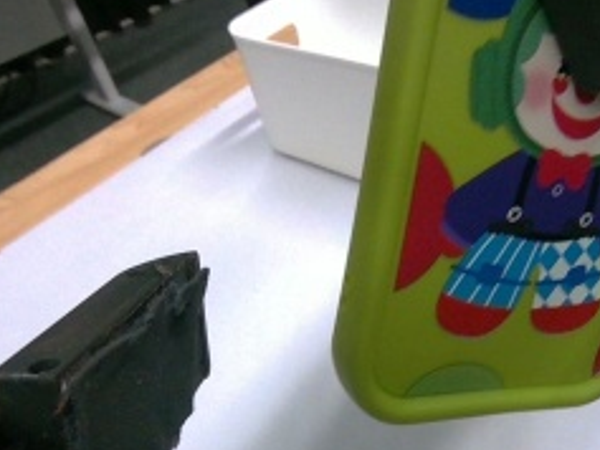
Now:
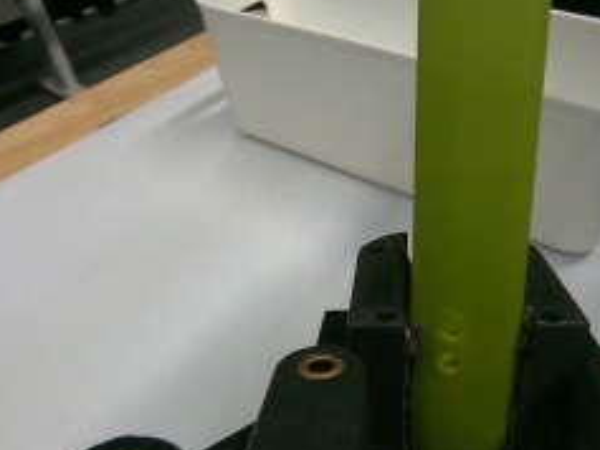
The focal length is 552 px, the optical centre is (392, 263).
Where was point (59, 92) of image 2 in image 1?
[102, 104]
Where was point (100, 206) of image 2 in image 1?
[149, 229]
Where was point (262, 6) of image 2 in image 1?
[292, 28]
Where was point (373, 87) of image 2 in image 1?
hidden
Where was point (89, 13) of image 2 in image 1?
[126, 25]
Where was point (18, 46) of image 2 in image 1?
[63, 62]
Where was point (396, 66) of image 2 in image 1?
hidden
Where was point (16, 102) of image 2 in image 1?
[63, 116]
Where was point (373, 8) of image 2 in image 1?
hidden
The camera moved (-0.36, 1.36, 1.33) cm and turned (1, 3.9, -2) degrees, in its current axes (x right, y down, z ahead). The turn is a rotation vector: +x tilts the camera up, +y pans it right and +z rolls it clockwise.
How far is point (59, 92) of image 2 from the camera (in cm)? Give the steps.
Same point in image 1: (102, 104)
Lens distortion: small
Without the rotation = (102, 104) rotated by (-1, -3.9, 2) degrees = (60, 97)
Shift in y = 97 − 92 = 5 px, too small to triangulate
Depth ≈ 167.8 cm
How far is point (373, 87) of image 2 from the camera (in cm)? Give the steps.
Same point in image 1: hidden, so can't triangulate
Depth ≈ 29.7 cm
